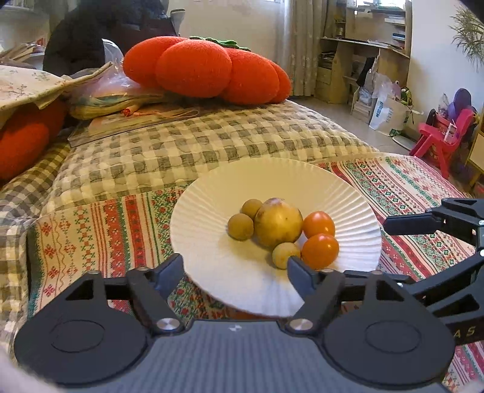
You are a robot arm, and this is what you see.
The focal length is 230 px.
sensor-to-large yellow fruit seen at (278, 221) distance = 8.3 in
true width of the large yellow fruit seen at (278, 221) = 1.9 in
the white ribbed plate z distance from camera = 7.6 in
the white ribbed plate seen at (237, 273) / the big orange pumpkin-shaped cushion seen at (194, 67) distance = 12.4 in
the big orange pumpkin-shaped cushion seen at (194, 67) range from camera = 12.2 in
